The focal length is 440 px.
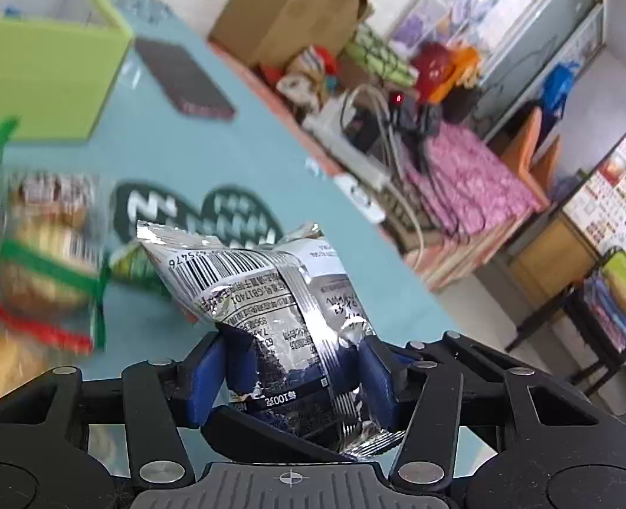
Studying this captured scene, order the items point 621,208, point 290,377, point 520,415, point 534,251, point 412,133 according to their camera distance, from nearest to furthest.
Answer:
1. point 520,415
2. point 290,377
3. point 412,133
4. point 621,208
5. point 534,251

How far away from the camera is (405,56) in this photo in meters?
1.46

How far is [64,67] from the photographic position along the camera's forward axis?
0.741 feet

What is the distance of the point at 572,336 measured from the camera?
2414mm

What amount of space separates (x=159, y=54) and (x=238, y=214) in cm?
25.0

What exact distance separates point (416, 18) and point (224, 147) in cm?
121.5

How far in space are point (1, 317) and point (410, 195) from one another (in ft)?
2.57

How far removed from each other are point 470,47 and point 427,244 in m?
1.19

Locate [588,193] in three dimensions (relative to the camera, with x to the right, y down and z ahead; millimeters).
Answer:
(1642, -349, 2232)

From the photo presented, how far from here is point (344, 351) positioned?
144mm

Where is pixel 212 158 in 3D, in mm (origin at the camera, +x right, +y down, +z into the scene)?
(-89, -85, 378)

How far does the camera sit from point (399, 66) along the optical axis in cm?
110.3

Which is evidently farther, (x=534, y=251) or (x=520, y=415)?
(x=534, y=251)

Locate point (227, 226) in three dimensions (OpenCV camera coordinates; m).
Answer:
(-0.064, -0.021, 0.327)

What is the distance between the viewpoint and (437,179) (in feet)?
3.57

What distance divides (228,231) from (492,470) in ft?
0.93

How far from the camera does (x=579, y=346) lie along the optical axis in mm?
2402

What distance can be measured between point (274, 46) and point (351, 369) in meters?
0.84

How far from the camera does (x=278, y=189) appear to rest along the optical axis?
40.9cm

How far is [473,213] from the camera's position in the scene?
1.11 metres

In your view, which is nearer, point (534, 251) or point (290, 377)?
point (290, 377)

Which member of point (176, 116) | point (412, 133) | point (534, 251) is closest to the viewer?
point (176, 116)

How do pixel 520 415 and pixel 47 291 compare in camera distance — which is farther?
pixel 47 291
